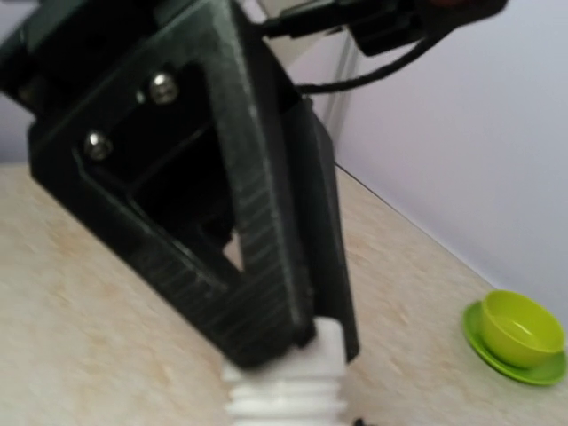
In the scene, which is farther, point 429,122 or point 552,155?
point 429,122

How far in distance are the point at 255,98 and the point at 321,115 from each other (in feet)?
3.032

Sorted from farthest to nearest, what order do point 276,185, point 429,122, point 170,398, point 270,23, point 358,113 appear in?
point 358,113
point 429,122
point 170,398
point 270,23
point 276,185

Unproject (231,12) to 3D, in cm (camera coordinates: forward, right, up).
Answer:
(9.3, -1.1, 4.4)

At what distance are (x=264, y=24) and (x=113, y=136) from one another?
0.205ft

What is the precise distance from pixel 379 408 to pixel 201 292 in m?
0.388

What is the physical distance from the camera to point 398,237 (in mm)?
735

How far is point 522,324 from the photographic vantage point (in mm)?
543

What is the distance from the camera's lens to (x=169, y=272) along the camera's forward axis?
0.290 ft

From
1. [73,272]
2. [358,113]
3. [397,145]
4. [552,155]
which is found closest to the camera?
[73,272]

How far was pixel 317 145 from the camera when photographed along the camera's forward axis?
12.7cm

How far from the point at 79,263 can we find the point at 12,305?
97 millimetres

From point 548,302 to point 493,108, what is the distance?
1.038 ft

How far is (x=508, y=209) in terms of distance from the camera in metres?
0.674

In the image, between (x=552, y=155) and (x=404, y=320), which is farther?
(x=552, y=155)

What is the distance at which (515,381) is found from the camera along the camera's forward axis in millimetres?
484

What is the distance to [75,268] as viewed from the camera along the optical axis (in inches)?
18.96

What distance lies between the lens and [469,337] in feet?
1.689

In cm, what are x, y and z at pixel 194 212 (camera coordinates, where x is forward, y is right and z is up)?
(13.6, -2.6, 0.0)

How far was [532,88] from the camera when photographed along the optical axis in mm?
619

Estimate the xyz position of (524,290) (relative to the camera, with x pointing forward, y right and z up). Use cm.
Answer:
(65.6, 38.6, -12.2)

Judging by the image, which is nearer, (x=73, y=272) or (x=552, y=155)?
(x=73, y=272)
